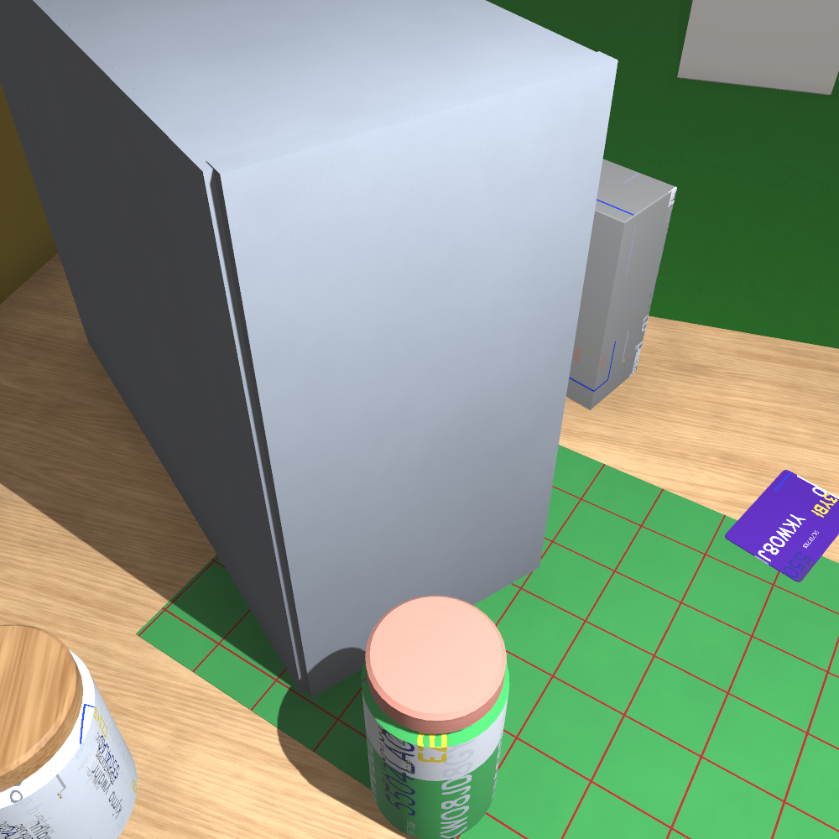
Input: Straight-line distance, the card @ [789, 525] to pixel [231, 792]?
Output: 38.9 centimeters.
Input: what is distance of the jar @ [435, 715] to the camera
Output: 34.8 centimeters.
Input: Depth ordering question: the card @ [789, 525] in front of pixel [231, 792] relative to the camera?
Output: No.
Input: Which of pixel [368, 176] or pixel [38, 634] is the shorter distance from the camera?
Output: Pixel [368, 176].
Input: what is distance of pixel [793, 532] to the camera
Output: 57.4 centimeters.
